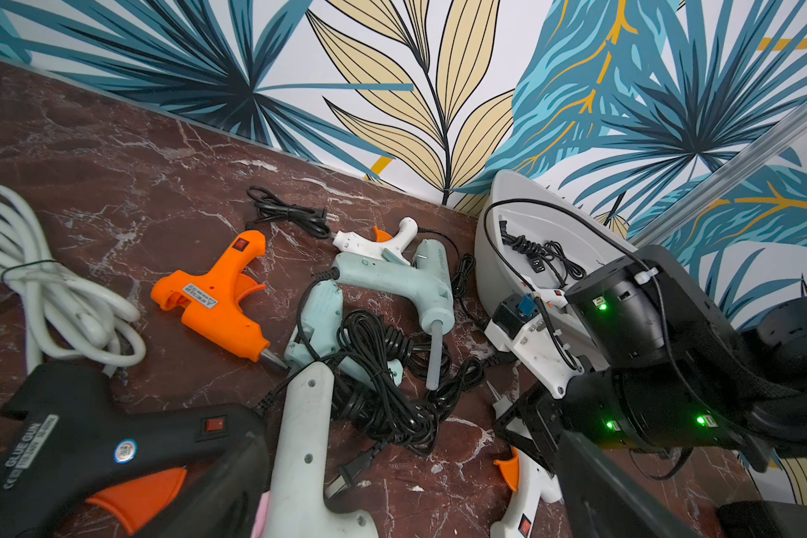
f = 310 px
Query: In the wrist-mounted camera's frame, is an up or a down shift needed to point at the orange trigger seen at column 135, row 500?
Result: down
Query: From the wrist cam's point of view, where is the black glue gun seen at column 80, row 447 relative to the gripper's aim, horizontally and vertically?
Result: 19.0 cm to the left, 7.5 cm down
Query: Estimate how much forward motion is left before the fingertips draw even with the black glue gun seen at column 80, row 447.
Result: 5.3 cm
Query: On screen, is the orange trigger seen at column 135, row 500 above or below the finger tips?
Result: below
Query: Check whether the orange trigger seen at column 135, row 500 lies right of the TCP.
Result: no
